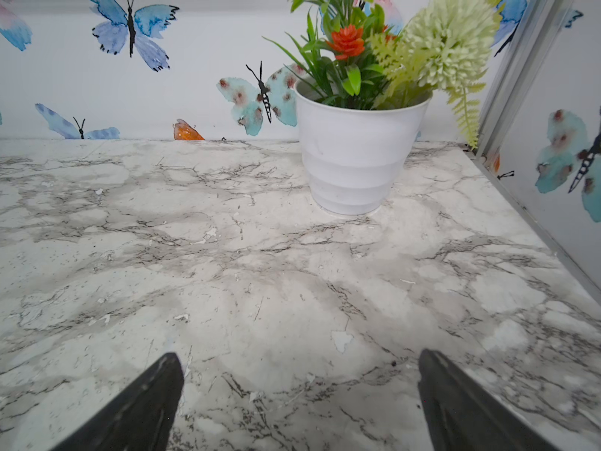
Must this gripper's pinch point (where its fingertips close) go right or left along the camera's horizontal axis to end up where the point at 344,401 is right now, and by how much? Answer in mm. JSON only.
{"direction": "right", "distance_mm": 29}

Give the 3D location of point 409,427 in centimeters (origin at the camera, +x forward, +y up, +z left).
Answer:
(15.3, -11.3, -6.5)

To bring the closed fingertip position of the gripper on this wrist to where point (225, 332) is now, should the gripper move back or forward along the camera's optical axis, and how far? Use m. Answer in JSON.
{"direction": "forward", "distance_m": 0.096}

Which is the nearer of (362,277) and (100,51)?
(362,277)

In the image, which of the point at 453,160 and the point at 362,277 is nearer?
the point at 362,277

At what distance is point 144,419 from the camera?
77 mm

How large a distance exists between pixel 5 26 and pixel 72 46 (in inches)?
3.77

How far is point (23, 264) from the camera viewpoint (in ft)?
0.78

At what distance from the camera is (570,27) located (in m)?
0.31

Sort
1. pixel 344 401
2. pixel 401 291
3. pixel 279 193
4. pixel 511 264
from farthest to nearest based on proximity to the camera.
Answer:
pixel 279 193
pixel 511 264
pixel 401 291
pixel 344 401

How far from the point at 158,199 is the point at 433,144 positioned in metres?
0.41

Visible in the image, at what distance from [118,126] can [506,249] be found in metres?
0.60

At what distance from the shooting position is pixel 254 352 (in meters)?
0.18

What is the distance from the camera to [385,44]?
142 mm

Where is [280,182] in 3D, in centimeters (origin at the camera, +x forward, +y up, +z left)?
(33.5, 5.3, 2.7)

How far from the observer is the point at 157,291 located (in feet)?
0.71

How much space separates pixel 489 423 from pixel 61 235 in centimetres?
36.5

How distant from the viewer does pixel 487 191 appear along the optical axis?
1.056 feet

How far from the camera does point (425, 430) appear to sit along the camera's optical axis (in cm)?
15.2

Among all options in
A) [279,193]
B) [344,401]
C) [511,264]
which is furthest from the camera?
[279,193]

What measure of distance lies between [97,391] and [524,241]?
38.5 centimetres

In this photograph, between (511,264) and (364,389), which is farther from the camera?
(511,264)

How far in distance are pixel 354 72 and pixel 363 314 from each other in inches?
6.83

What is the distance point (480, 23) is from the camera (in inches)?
6.88

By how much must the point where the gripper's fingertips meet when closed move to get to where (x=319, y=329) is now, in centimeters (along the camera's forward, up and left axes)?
(10.0, -2.4, -1.6)

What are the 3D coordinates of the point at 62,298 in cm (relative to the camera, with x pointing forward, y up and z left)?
(21.0, -5.8, 20.3)

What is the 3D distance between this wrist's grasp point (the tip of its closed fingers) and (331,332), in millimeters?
104
